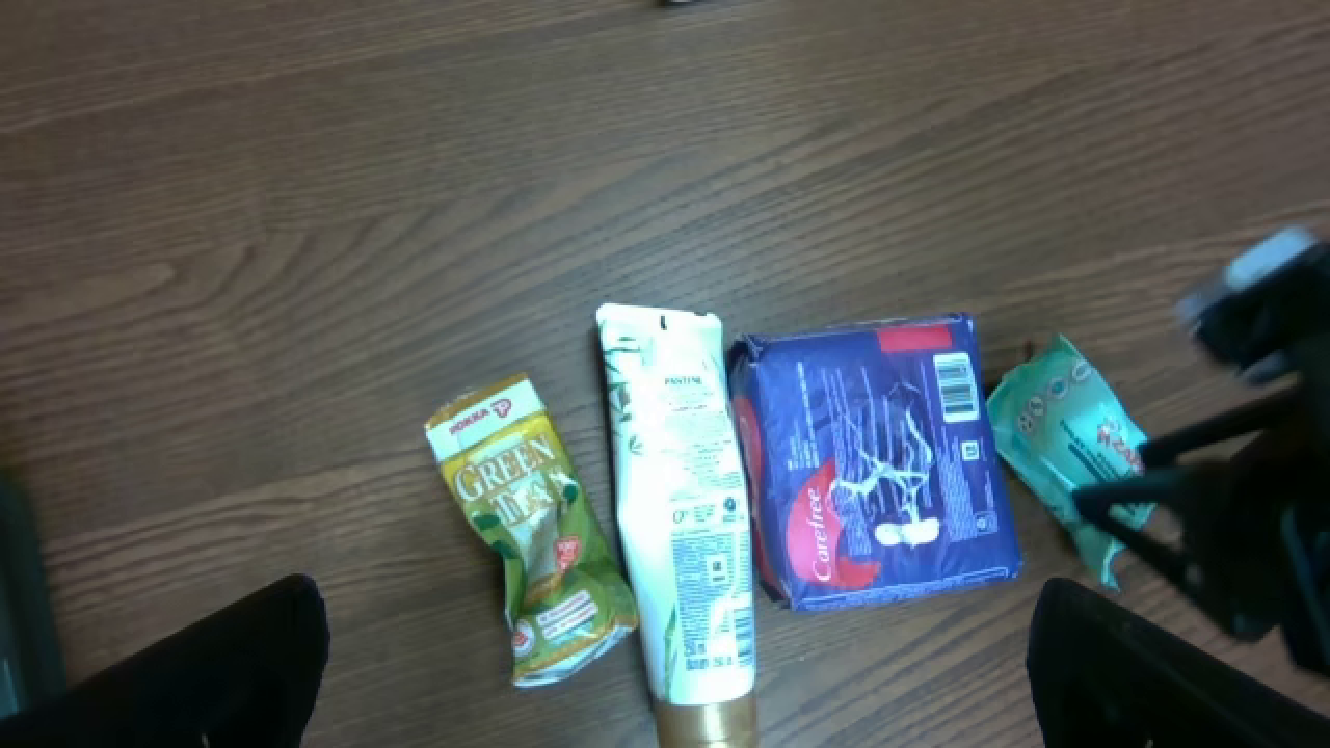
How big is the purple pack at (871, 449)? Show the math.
Actual size ≈ 12.7 cm
Edge pixels: (852, 326), (895, 599)
Size in pixels = √((895 - 852)² + (599 - 326)²) = 276 px
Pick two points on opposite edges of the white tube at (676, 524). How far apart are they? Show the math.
Actual size ≈ 6.0 cm
Edge pixels: (621, 530), (747, 517)
Size in pixels = √((747 - 621)² + (530 - 517)²) = 127 px
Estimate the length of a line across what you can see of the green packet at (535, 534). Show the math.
Actual size ≈ 12.8 cm
Edge pixels: (484, 389), (582, 665)
Size in pixels = √((582 - 484)² + (665 - 389)²) = 293 px
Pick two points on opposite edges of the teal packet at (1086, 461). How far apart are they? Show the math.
Actual size ≈ 5.7 cm
Edge pixels: (1041, 497), (1135, 424)
Size in pixels = √((1135 - 1041)² + (497 - 424)²) = 119 px
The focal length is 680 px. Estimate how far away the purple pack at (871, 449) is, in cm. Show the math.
Distance from the camera = focal length × actual size / size in pixels = 680 × 12.7 / 276 = 31.3 cm
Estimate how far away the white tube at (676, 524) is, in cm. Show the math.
Distance from the camera = focal length × actual size / size in pixels = 680 × 6.0 / 127 = 32.1 cm
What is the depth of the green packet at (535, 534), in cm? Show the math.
Distance from the camera = focal length × actual size / size in pixels = 680 × 12.8 / 293 = 29.7 cm
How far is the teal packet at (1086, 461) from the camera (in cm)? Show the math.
Distance from the camera = focal length × actual size / size in pixels = 680 × 5.7 / 119 = 32.6 cm
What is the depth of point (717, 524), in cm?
31.5
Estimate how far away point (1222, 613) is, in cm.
23.7
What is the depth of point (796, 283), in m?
0.379
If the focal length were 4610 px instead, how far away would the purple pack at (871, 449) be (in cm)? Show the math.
Distance from the camera = focal length × actual size / size in pixels = 4610 × 12.7 / 276 = 212.1 cm
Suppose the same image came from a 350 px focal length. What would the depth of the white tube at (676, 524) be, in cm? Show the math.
Distance from the camera = focal length × actual size / size in pixels = 350 × 6.0 / 127 = 16.5 cm
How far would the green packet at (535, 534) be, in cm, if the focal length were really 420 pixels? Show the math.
Distance from the camera = focal length × actual size / size in pixels = 420 × 12.8 / 293 = 18.3 cm
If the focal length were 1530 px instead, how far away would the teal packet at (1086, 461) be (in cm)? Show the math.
Distance from the camera = focal length × actual size / size in pixels = 1530 × 5.7 / 119 = 73.3 cm
